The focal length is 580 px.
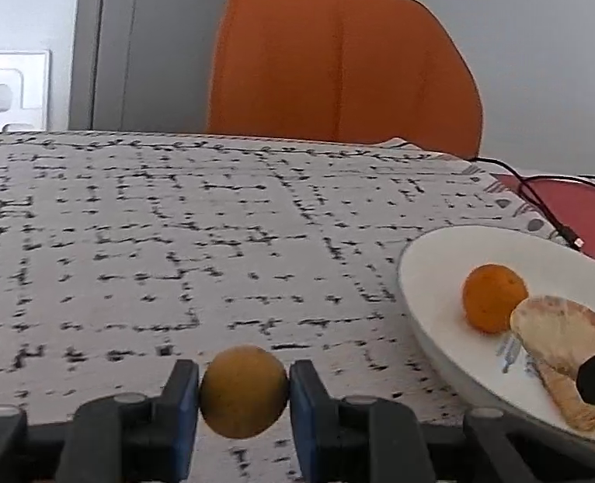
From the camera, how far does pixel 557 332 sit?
21.9 centimetres

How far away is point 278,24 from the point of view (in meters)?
0.769

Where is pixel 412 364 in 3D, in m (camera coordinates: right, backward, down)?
(0.063, -0.309, 0.067)

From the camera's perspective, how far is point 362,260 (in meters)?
0.394

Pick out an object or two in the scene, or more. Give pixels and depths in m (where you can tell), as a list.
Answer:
- held segment (568, 339): 0.216 m
- plate (432, 307)
- small round yellow-orange fruit (242, 392): 0.133 m
- orange chair (339, 67): 0.865 m

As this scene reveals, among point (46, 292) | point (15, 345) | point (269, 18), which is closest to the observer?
point (15, 345)

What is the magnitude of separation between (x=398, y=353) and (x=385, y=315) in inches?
1.34

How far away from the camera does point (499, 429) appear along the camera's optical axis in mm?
91

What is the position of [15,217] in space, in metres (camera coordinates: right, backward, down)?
(-0.187, -0.352, -0.016)

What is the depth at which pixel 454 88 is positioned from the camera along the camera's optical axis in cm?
89.8

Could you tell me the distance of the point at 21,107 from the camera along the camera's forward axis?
153.6 cm

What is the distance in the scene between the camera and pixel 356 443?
10.0 centimetres

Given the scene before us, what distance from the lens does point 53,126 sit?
161.7 centimetres

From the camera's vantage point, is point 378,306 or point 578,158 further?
point 578,158

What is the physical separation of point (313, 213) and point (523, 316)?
9.25 inches

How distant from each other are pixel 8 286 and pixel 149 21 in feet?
4.858

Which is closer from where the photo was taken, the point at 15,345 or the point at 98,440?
the point at 98,440

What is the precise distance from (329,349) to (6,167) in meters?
0.291
